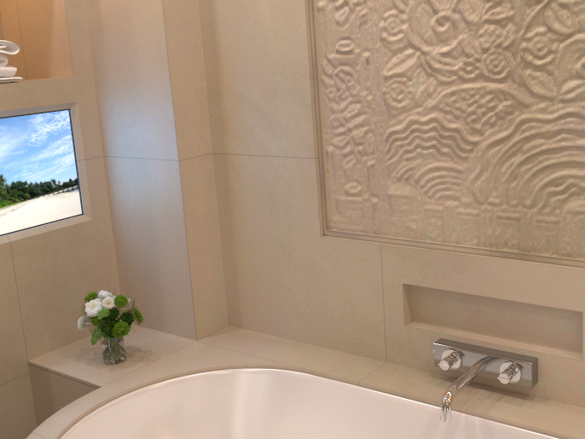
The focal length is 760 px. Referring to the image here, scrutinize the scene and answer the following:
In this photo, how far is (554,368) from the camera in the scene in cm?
191

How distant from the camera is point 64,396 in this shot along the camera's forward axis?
2.38m

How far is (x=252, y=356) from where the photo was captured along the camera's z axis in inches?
92.7

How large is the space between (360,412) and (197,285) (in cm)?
71

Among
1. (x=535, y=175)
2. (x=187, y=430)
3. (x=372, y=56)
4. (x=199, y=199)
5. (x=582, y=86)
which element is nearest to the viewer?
(x=582, y=86)

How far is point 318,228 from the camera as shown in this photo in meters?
2.29

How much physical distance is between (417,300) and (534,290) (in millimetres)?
379

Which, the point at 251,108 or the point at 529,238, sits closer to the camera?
the point at 529,238

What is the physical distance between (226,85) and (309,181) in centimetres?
43

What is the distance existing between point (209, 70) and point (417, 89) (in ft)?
2.45

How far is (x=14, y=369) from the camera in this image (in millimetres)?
2434

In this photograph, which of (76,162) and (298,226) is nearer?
(298,226)

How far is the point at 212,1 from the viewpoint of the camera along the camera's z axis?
235cm

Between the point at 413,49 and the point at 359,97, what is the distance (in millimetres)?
217

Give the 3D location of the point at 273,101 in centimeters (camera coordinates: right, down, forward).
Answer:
(-6, -36, 229)

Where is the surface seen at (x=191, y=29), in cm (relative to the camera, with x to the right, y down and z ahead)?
(-32, -60, 237)

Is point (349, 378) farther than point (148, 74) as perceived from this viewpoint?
No

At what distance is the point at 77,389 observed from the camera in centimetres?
232

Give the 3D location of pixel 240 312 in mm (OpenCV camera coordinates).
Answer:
(-177, 314, 2586)

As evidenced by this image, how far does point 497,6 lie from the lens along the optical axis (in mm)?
1813

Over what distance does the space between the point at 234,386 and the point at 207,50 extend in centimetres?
105

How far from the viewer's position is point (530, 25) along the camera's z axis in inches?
69.7

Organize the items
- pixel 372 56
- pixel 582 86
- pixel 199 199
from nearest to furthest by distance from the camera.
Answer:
pixel 582 86
pixel 372 56
pixel 199 199
